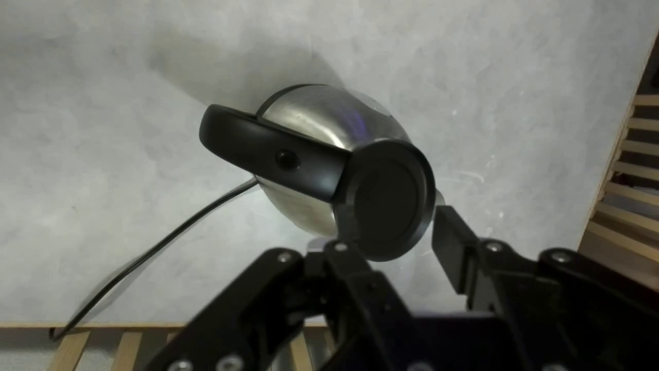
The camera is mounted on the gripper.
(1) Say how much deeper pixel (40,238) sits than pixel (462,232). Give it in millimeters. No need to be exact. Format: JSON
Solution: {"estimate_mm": 296}
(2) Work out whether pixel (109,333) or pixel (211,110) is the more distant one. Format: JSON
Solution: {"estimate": "pixel (109,333)"}
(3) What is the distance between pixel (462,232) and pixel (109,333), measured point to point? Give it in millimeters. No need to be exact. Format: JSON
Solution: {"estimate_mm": 514}
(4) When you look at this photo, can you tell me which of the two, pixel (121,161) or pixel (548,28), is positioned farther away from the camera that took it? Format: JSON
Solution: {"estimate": "pixel (548,28)"}
